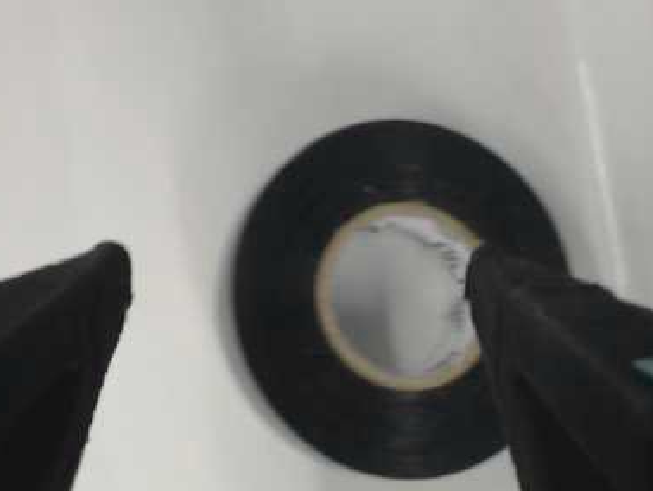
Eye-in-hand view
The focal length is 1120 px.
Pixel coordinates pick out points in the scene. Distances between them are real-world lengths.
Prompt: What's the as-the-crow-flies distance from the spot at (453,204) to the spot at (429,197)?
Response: distance from the spot at (453,204) to the spot at (429,197) is roughly 0.005 metres

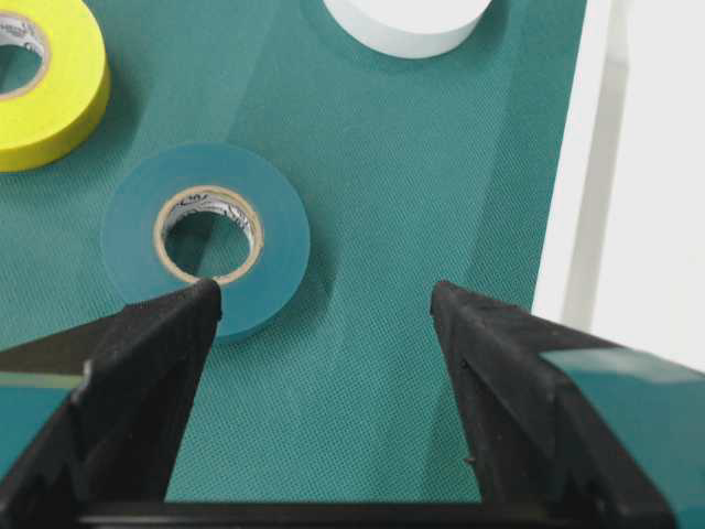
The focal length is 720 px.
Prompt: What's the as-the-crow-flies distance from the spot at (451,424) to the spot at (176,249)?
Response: distance from the spot at (451,424) to the spot at (176,249) is roughly 0.120 metres

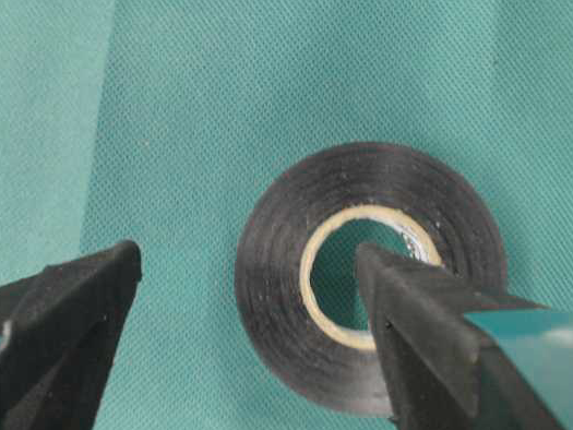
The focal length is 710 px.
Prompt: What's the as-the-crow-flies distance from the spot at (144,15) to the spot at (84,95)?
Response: distance from the spot at (144,15) to the spot at (84,95) is roughly 0.029 metres

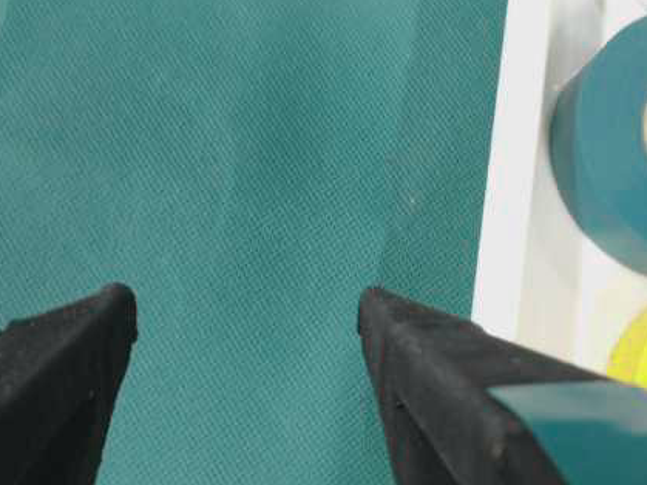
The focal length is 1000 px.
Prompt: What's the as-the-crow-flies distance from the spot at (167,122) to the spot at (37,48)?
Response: distance from the spot at (167,122) to the spot at (37,48) is roughly 0.039 metres

